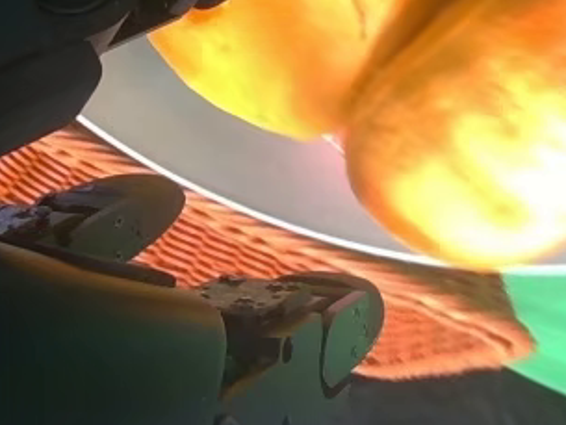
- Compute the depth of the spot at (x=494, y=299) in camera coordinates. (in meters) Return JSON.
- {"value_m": 0.308}
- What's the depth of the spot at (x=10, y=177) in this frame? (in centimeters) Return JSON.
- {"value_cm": 36.3}
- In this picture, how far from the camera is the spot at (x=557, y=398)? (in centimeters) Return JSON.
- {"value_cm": 101.9}
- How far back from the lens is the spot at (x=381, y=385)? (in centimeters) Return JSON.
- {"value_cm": 96.5}
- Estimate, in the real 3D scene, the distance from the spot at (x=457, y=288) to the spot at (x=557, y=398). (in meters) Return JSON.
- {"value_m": 0.808}
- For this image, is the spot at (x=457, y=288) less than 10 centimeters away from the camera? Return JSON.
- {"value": false}
